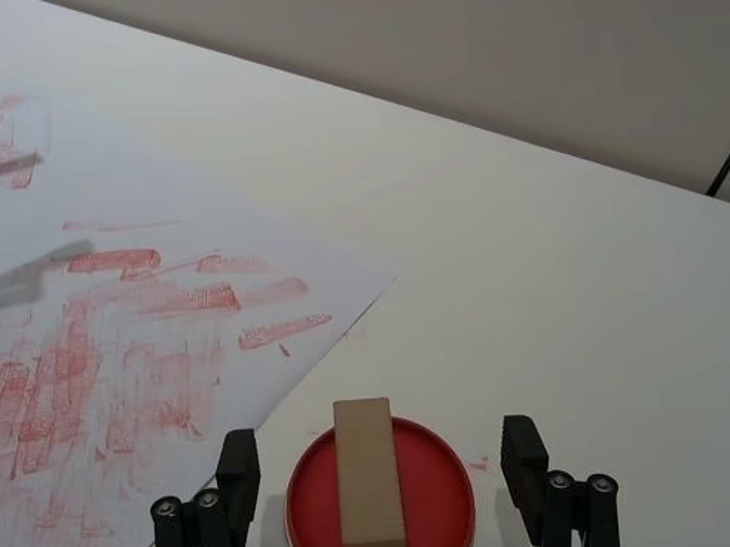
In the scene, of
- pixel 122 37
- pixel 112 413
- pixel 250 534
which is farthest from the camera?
pixel 122 37

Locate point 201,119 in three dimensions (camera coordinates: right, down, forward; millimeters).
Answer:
(-99, -93, 357)

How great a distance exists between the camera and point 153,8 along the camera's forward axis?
443 millimetres

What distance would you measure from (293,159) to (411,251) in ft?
0.307

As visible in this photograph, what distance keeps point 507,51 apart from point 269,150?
15.8 cm

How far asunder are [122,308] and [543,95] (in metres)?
0.275

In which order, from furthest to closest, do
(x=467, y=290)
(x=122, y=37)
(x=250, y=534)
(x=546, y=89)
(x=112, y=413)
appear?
(x=122, y=37)
(x=546, y=89)
(x=467, y=290)
(x=112, y=413)
(x=250, y=534)

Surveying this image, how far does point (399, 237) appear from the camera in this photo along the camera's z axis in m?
0.301

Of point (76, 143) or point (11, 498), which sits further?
point (76, 143)

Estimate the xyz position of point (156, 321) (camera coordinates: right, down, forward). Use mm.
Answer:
(-92, 21, 258)

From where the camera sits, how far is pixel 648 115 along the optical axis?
0.346 meters

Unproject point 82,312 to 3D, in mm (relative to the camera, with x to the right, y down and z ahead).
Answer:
(-125, 18, 259)

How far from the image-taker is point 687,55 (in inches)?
12.57

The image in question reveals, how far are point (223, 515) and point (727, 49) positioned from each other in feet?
1.097

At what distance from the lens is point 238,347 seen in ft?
0.825

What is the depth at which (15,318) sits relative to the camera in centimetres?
25.5

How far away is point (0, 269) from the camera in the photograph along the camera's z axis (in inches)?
10.73

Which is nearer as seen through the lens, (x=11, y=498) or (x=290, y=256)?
(x=11, y=498)

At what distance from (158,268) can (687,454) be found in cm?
24.4

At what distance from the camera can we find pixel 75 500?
0.202 metres

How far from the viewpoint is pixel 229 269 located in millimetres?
280

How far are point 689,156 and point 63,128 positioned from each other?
37.2 cm

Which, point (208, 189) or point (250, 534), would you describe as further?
point (208, 189)
